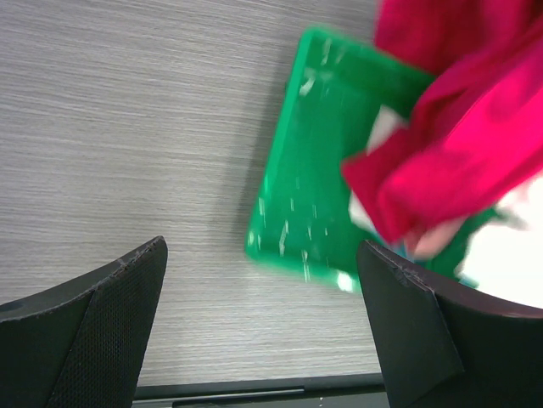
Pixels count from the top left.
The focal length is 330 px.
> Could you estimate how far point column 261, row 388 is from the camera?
About 0.342 m.
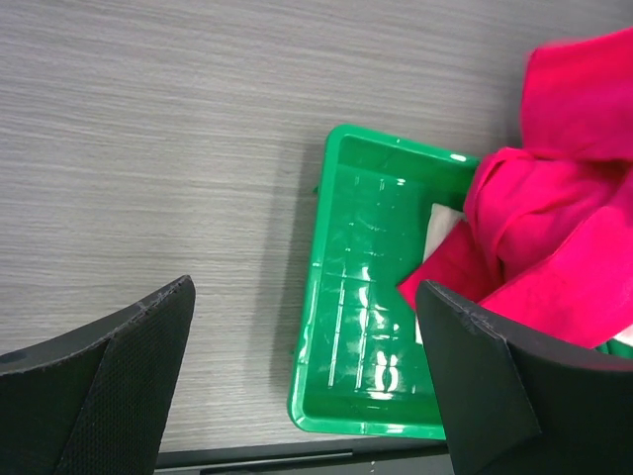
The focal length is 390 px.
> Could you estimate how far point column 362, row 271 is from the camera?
About 0.375 m.
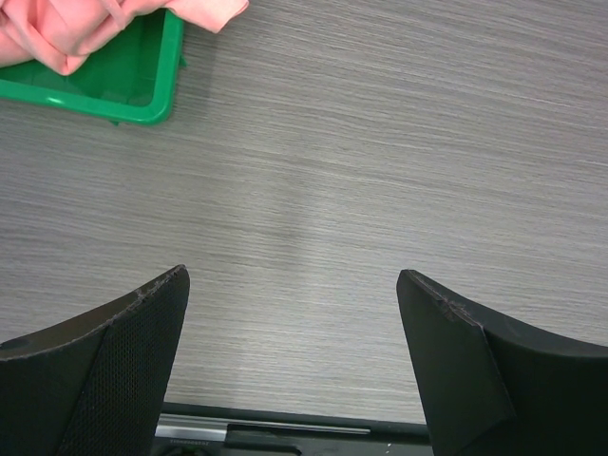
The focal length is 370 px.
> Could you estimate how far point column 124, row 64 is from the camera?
About 0.311 m.
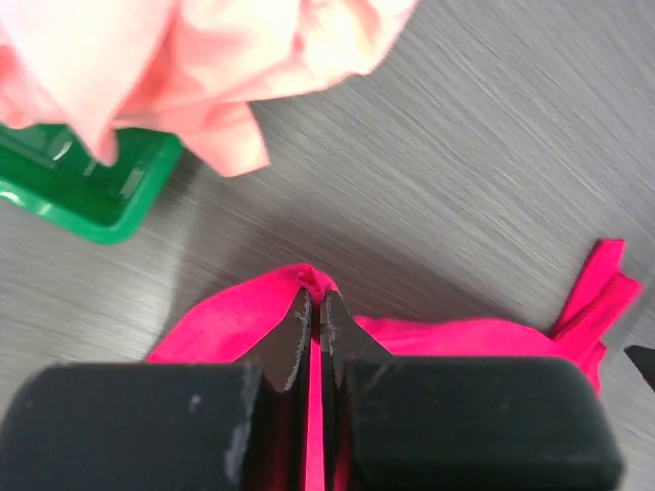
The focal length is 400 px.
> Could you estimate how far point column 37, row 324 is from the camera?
About 0.287 m.
